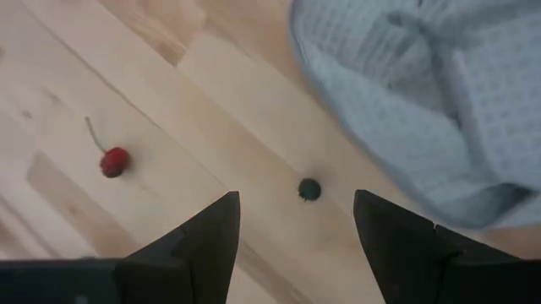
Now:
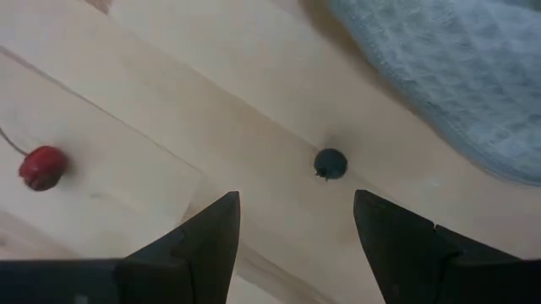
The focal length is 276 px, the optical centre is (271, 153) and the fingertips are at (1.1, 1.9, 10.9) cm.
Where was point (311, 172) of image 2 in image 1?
[295, 193]
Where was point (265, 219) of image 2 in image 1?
[260, 224]
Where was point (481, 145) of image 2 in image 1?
[421, 192]
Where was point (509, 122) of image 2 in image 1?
[436, 179]
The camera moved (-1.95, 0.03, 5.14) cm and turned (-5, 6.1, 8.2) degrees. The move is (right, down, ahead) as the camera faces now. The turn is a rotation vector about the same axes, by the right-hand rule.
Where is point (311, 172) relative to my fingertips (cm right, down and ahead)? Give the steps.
Same point in image 1: (295, 193)
Lens distortion: small
Corrected for the turn = (295, 193) rotated by (5, -6.1, -8.2) degrees = (269, 167)
Shift in x = 269 - 311 = -42 px
Pixels from centre = 269 - 271 = -2 px
Depth = (focal length * move right - pixels from centre * move ahead) / shift = (276 * (-1.95) - (-2) * 5.14) / (-42) = (-538.2 - (-10.28)) / (-42) = -527.92 / (-42) = 12.6 cm
Right of the camera = (x - centre x) * depth / focal length = (311 - 271) * 12.6 / 276 = 1.8 cm
Down from the camera = (y - centre y) * depth / focal length = (172 - 153) * 12.6 / 276 = 0.9 cm
From the fingertips = (right, down, depth) - fingertips = (1.8, 0.9, 12.6) - (1.1, 1.9, 10.9) = (0.7, -1.0, 1.7) cm
If I closed now, would that point be between the fingertips? no
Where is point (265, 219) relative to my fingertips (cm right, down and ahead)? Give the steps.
Same point in image 1: (260, 224)
Lens distortion: small
Corrected for the turn = (260, 224) rotated by (5, -6.1, -8.2) degrees = (239, 202)
Shift in x = 239 - 265 = -26 px
Pixels from centre = 239 - 271 = -32 px
Depth = (focal length * move right - pixels from centre * move ahead) / shift = (276 * (-1.95) - (-32) * 5.14) / (-26) = (-538.2 - (-164.48)) / (-26) = -373.72 / (-26) = 14.4 cm
Right of the camera = (x - centre x) * depth / focal length = (265 - 271) * 14.4 / 276 = -0.3 cm
Down from the camera = (y - centre y) * depth / focal length = (219 - 153) * 14.4 / 276 = 3.4 cm
From the fingertips = (right, down, depth) - fingertips = (-0.3, 3.4, 14.4) - (1.1, 1.9, 10.9) = (-1.4, 1.5, 3.5) cm
If I closed now, would that point be between the fingertips? no
